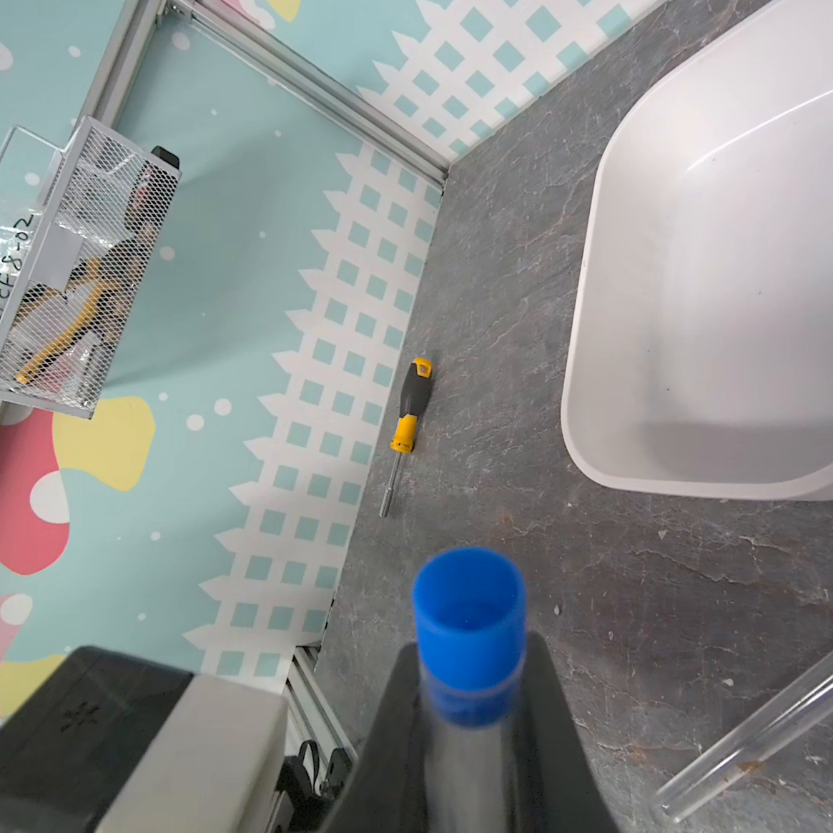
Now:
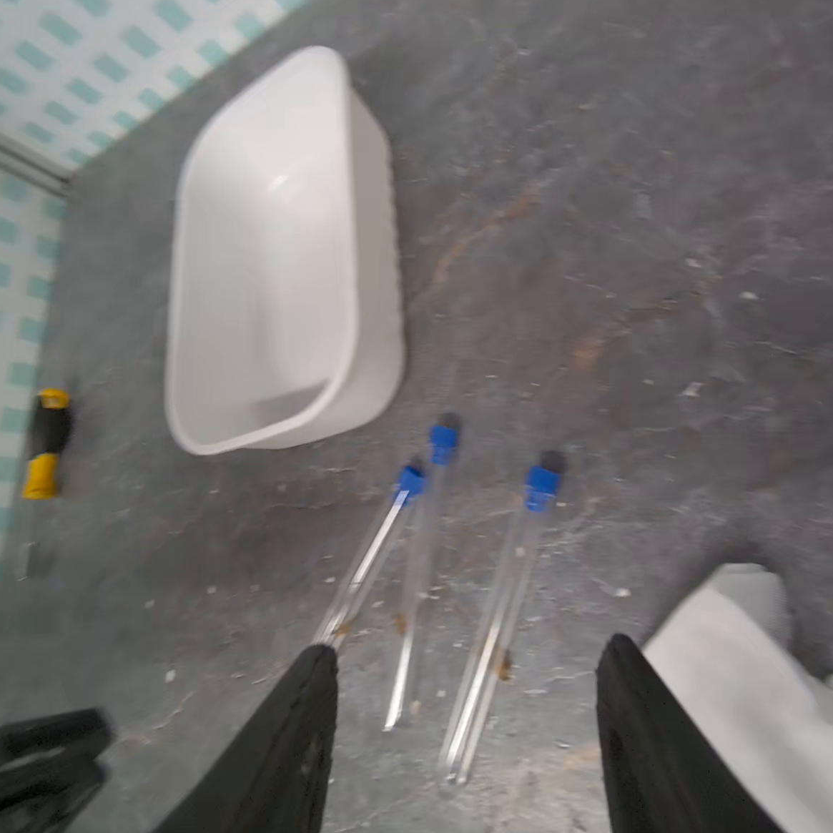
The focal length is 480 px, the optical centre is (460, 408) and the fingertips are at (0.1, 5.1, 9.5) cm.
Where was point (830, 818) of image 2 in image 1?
out of view
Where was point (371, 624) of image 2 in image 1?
[798, 780]
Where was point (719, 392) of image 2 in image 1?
out of view
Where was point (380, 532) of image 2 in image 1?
out of view
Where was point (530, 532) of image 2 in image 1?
out of view
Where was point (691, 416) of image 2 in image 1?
out of view
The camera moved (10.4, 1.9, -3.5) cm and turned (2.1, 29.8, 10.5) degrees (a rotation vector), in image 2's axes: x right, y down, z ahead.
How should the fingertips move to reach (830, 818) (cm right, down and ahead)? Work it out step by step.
In image 1: out of view, so can't triangulate
Estimated depth ~ 17.8 cm
Right of the camera ~ 13.7 cm
Down from the camera ~ 14.2 cm
Offset = (right, down, depth) - fingertips = (13.7, 14.2, 17.8) - (0.1, 5.1, 9.5) = (13.6, 9.1, 8.3) cm
Between the fingers? no
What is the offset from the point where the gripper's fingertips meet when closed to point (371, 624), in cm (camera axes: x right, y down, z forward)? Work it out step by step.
In image 1: (798, 780)
Lens distortion: small
With the camera's turn undone = (798, 780) rotated by (-2.1, -29.8, -10.5) degrees = (558, 692)
Disparity in x = 558 - 371 = 187 px
Pixels from centre = 558 - 460 = 98 px
Depth = (focal length * move right - pixels from centre * move ahead) / disparity = (480 * 10.4 - 98 * (-3.5)) / 187 = (4992 - (-343)) / 187 = 5335 / 187 = 28.5 cm
Right of the camera ~ -5.3 cm
Down from the camera ~ 12.0 cm
Offset = (right, down, depth) - fingertips = (-5.3, 12.0, 28.5) - (0.1, 5.1, 9.5) = (-5.4, 6.9, 19.0) cm
Between the fingers? no
